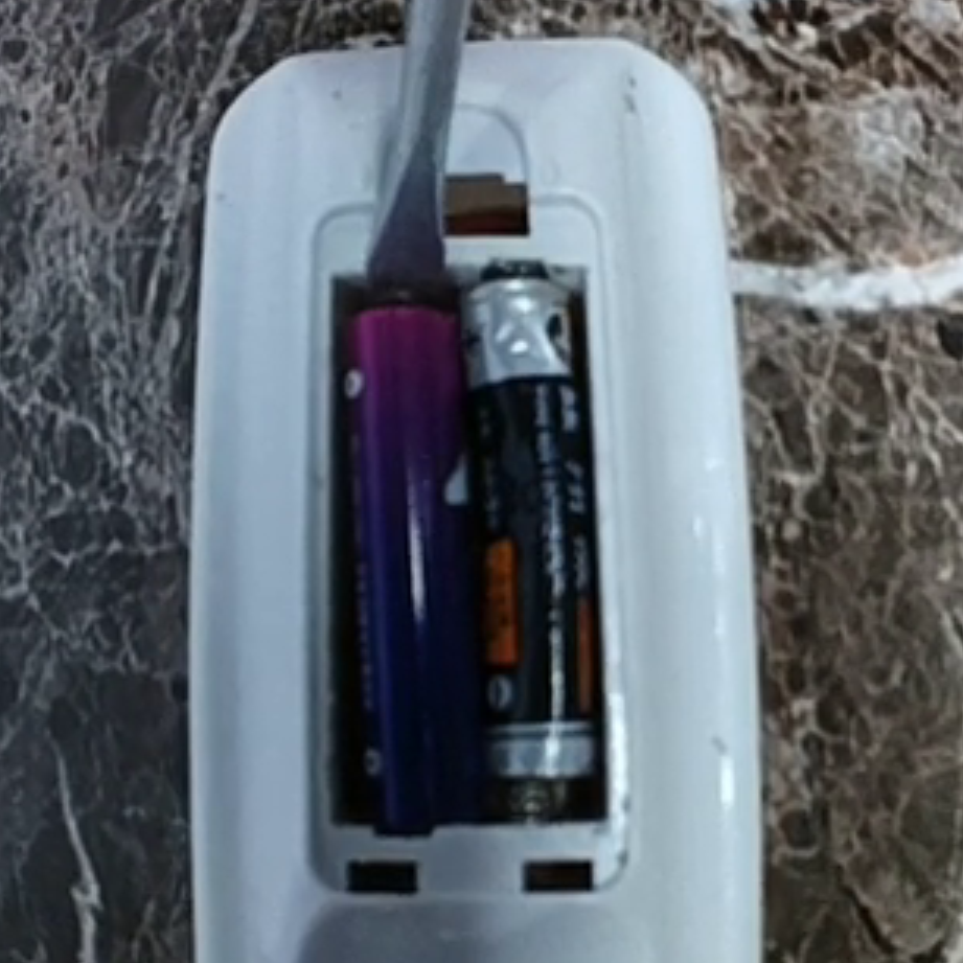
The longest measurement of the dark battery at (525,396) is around 1.8 in.
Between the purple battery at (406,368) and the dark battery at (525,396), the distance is 0.4 in.
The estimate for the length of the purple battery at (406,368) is 1.7 in.
